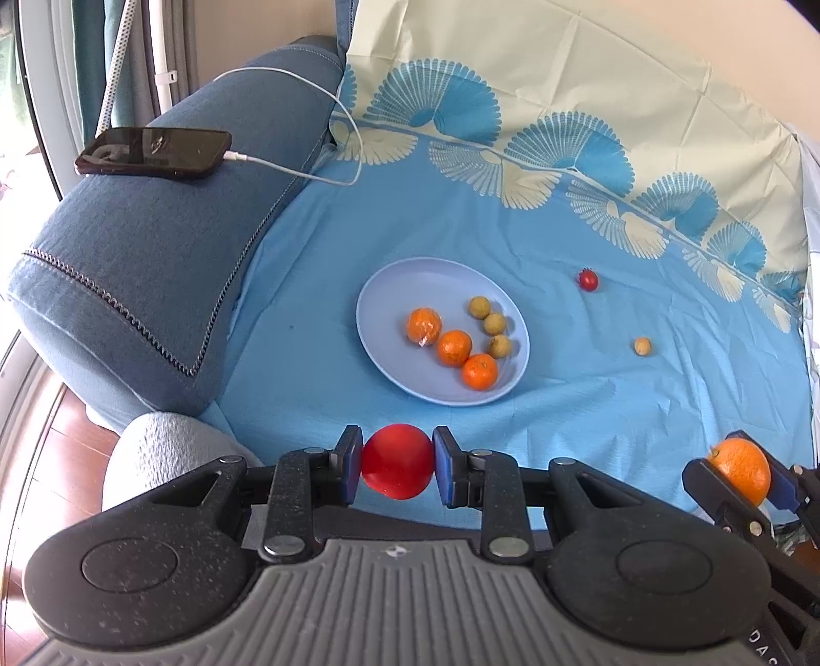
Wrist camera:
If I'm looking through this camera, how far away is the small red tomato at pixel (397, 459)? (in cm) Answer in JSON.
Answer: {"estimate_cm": 12.9}
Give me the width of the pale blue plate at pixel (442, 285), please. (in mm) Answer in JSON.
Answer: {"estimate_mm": 195}
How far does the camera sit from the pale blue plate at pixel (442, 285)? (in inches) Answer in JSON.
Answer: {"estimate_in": 18.1}
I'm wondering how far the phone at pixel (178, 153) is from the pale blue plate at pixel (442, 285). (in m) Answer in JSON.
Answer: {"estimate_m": 0.333}
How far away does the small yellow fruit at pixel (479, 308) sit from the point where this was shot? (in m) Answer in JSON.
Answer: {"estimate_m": 0.437}
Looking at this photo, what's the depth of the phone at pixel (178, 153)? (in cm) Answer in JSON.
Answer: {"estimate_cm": 27.8}
